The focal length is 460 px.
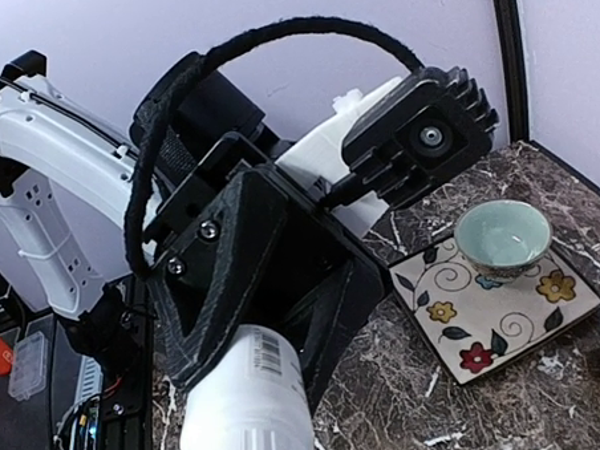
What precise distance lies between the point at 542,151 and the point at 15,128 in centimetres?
76.7

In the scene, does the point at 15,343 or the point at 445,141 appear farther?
the point at 15,343

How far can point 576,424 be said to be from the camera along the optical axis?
14.33 inches

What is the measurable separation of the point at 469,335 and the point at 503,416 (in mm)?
105

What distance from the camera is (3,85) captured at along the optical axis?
0.312 metres

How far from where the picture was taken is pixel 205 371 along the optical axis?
11.1cm

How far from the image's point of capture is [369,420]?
44.5cm

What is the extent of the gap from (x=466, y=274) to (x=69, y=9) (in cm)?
63.8

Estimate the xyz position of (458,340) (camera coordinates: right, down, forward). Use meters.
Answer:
(0.179, 0.126, 0.477)

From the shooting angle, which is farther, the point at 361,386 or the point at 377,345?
the point at 377,345

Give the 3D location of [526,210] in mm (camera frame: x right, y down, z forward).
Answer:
(282, -20, 520)

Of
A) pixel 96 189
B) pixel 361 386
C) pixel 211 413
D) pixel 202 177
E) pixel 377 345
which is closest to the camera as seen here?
pixel 211 413

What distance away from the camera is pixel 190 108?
0.239 metres

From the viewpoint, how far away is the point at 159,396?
54.0 cm

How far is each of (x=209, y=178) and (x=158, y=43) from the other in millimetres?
496

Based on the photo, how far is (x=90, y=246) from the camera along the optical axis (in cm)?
73.4

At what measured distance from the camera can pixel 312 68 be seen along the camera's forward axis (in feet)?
2.183

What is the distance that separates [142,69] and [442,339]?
20.98 inches

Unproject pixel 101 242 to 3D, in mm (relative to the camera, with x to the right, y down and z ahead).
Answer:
(-342, 28, 733)

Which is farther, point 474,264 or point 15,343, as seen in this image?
point 15,343

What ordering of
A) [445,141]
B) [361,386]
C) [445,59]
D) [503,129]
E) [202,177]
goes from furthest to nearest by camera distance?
[503,129], [445,59], [361,386], [202,177], [445,141]

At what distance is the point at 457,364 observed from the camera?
0.450 m

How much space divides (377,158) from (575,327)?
1.413ft
